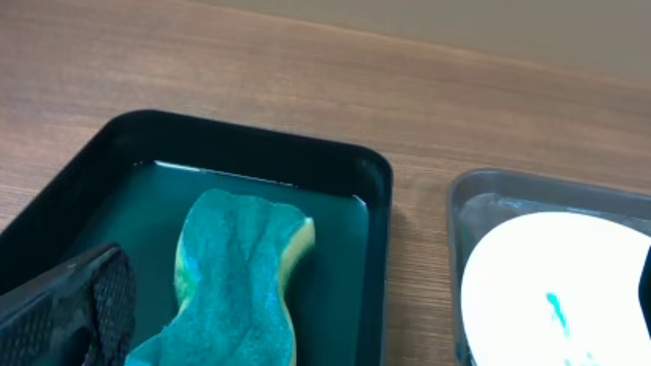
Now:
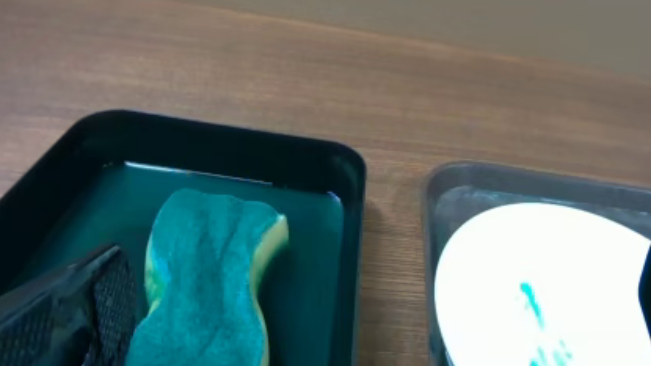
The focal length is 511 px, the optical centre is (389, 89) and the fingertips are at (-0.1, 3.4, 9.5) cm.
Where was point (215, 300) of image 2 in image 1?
[244, 301]
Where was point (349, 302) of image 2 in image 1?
[376, 308]
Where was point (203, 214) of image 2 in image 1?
[232, 215]
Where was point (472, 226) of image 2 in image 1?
[498, 234]
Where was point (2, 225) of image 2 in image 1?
[39, 220]
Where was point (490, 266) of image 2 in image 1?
[517, 274]
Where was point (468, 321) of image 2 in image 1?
[494, 329]
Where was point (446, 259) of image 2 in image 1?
[472, 267]
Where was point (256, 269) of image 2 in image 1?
[283, 271]
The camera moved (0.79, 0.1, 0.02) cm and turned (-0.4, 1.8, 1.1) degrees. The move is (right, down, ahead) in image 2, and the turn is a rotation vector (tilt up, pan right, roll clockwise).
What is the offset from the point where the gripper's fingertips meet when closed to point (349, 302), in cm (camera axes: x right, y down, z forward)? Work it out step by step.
Same point in image 1: (376, 308)
Lens distortion: small
Corrected for the turn = (376, 308) rotated by (0.4, -1.8, -1.1) degrees = (364, 304)
Disparity in x = 364 - 349 = 15 px
Pixels from centre = 364 - 389 = -25 px
Depth = (focal length * move right - pixels from centre * move ahead) / disparity = (511 * 0.79 - (-25) * 0.02) / 15 = (403.69 - (-0.5)) / 15 = 404.19 / 15 = 26.9 cm
Right of the camera = (x - centre x) * depth / focal length = (349 - 389) * 26.9 / 511 = -2.1 cm
Down from the camera = (y - centre y) * depth / focal length = (302 - 89) * 26.9 / 511 = 11.2 cm
Offset = (right, down, depth) - fingertips = (-2.1, 11.2, 26.9) - (-0.1, 3.4, 9.5) = (-2.0, 7.8, 17.4) cm
If I closed now, would that point be between the fingertips? no
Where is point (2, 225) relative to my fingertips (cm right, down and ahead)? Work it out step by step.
Same point in image 1: (39, 220)
Lens distortion: small
Corrected for the turn = (39, 220) rotated by (0.4, -1.8, -1.1) degrees = (18, 226)
Disparity in x = 18 - 2 = 16 px
Pixels from centre = 18 - 389 = -371 px
Depth = (focal length * move right - pixels from centre * move ahead) / disparity = (511 * 0.79 - (-371) * 0.02) / 16 = (403.69 - (-7.42)) / 16 = 411.11 / 16 = 25.7 cm
Right of the camera: about -19.8 cm
Down from the camera: about 6.9 cm
Offset = (right, down, depth) - fingertips = (-19.8, 6.9, 25.7) - (-0.1, 3.4, 9.5) = (-19.7, 3.5, 16.2) cm
If I closed now, would that point be between the fingertips? no
